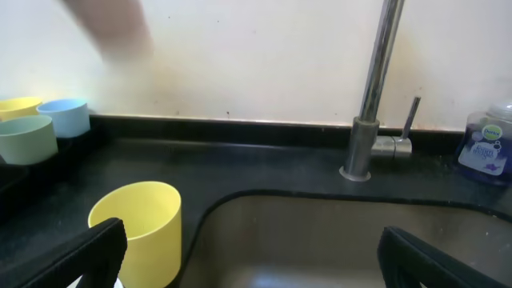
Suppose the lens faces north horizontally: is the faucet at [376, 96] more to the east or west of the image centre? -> east
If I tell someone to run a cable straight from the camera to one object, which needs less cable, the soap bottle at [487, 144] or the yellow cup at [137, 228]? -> the yellow cup
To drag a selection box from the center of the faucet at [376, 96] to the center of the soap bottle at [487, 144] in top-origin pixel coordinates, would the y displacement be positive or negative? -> positive
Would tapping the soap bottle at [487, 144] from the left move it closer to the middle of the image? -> no
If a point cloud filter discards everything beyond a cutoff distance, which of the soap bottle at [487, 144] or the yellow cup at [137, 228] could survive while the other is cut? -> the yellow cup
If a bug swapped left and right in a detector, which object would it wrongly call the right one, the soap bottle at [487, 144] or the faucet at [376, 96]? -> the faucet
